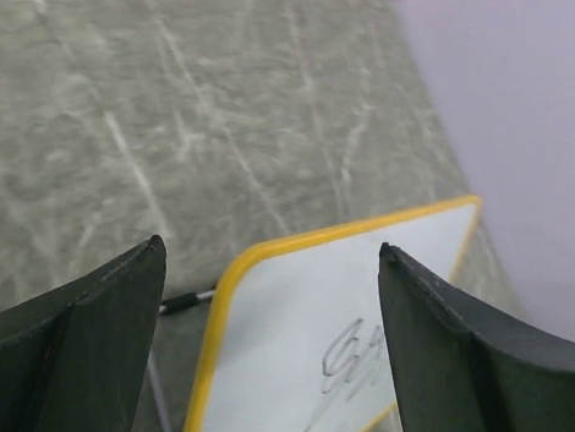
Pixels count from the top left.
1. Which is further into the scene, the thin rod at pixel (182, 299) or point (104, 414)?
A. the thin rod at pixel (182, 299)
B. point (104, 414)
A
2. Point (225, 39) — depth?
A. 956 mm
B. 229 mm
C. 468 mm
C
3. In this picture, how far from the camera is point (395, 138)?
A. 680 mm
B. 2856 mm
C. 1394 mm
A
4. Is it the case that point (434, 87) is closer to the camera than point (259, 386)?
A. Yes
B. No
B
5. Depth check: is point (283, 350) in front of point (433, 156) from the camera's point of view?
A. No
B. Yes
B
